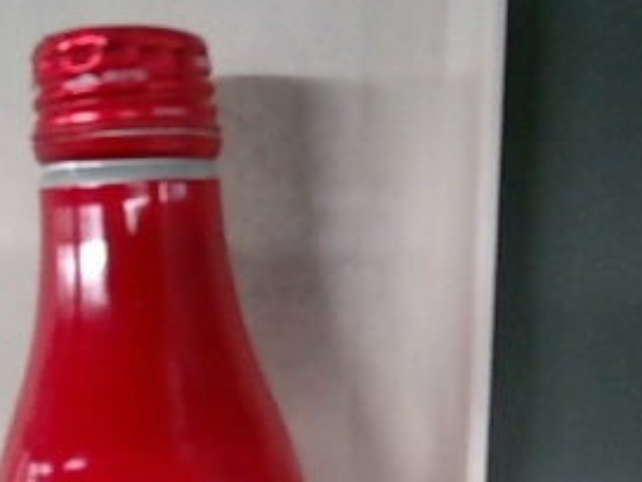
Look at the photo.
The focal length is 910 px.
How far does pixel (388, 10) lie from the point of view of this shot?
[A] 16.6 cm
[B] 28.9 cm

[A]

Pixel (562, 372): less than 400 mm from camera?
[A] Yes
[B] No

[A]

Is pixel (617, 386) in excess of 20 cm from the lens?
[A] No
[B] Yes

[A]

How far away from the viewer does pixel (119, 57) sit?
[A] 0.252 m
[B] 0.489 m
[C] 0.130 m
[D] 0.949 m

[C]

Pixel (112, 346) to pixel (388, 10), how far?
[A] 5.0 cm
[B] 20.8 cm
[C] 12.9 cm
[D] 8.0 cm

[D]

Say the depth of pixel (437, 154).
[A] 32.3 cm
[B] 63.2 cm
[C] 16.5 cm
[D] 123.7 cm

[C]

